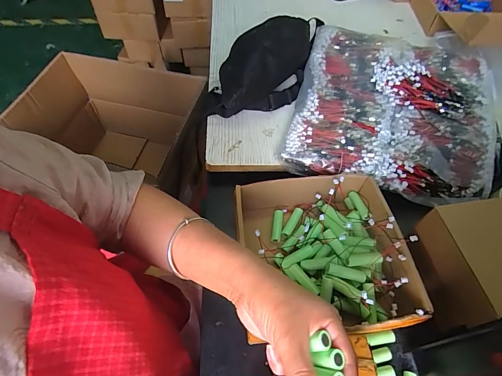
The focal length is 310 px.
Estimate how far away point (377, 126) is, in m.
0.49
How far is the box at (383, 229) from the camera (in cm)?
41.4
